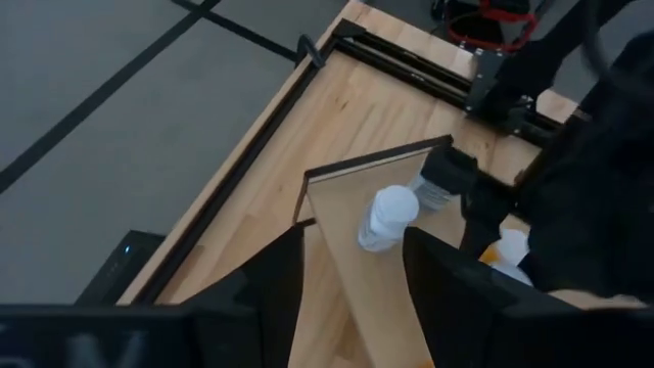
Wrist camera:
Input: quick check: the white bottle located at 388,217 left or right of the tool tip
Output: right
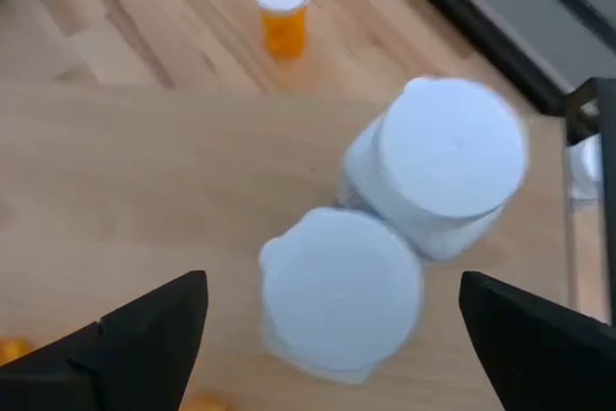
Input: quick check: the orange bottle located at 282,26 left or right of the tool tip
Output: left
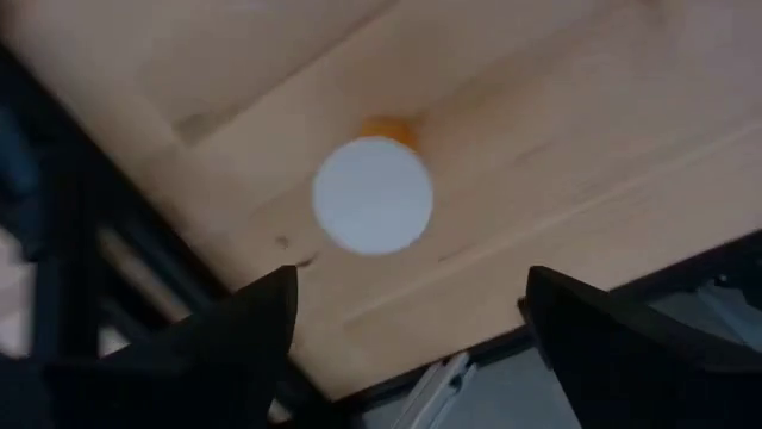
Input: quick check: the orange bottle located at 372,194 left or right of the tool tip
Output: left
